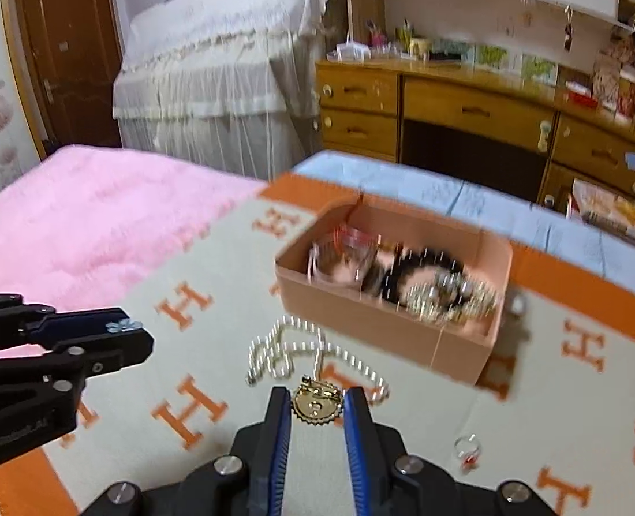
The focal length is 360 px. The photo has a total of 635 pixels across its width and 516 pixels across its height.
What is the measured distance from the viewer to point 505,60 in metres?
1.17

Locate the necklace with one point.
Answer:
(283, 349)

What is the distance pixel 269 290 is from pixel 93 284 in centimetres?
44.4

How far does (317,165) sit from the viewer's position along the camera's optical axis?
1.747ft

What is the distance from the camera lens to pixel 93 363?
0.409ft

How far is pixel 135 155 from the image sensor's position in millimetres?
1067

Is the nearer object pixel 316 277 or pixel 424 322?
pixel 424 322

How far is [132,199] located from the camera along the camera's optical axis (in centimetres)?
81.4

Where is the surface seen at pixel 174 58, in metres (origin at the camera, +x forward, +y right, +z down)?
(1.509, -0.724, -1.055)

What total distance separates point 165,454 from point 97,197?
3.011ft

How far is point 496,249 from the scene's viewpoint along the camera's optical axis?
28.4 centimetres

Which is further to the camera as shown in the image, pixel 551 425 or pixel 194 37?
pixel 194 37

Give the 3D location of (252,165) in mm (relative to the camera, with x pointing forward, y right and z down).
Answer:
(1505, -282, -412)

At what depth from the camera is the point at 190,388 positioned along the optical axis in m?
0.24

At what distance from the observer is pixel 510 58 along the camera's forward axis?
3.781ft

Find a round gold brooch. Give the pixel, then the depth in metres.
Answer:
(315, 403), 0.119 metres

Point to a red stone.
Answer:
(466,450)

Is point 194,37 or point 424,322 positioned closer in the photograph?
point 424,322

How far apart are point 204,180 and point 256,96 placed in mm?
642

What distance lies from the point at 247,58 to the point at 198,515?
1.48m
